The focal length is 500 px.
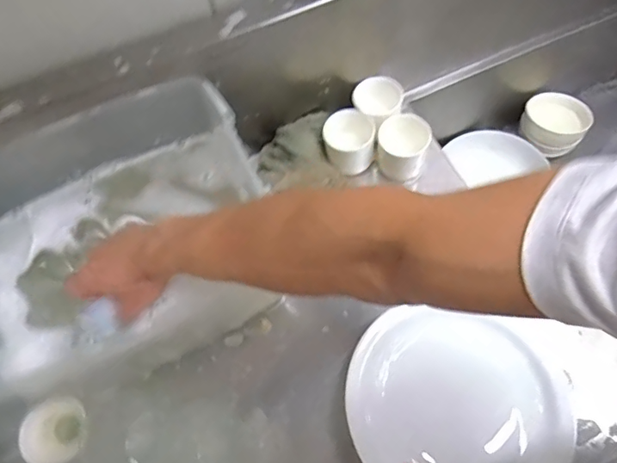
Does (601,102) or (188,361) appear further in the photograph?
(601,102)

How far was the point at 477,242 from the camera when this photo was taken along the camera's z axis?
0.816 feet

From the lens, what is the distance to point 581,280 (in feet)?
0.70

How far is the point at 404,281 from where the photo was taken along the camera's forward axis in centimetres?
30.1

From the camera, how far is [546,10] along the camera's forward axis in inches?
35.84

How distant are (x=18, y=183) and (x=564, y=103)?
0.86m

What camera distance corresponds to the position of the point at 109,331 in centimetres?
52.2

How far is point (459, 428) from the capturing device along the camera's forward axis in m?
0.51

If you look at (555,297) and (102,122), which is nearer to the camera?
(555,297)

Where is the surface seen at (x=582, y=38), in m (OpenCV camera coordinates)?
(0.568, -0.401, 1.006)

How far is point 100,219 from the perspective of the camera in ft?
1.77

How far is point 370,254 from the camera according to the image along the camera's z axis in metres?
0.31

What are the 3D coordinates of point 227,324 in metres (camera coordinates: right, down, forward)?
(-0.094, 0.108, 0.582)

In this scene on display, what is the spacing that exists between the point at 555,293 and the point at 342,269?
0.14 m

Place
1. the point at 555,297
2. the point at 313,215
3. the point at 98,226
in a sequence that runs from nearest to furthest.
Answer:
the point at 555,297 < the point at 313,215 < the point at 98,226

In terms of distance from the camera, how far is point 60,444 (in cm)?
56.4

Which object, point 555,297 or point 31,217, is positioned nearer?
point 555,297

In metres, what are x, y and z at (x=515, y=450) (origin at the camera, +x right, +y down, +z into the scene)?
(0.211, 0.222, 0.496)

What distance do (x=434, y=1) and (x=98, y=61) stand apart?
65.9 cm

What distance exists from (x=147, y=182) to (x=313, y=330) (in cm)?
26.5

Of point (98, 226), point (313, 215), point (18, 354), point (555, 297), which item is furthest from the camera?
point (98, 226)

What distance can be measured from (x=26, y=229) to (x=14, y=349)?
0.14m

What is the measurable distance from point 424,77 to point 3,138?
75.9cm
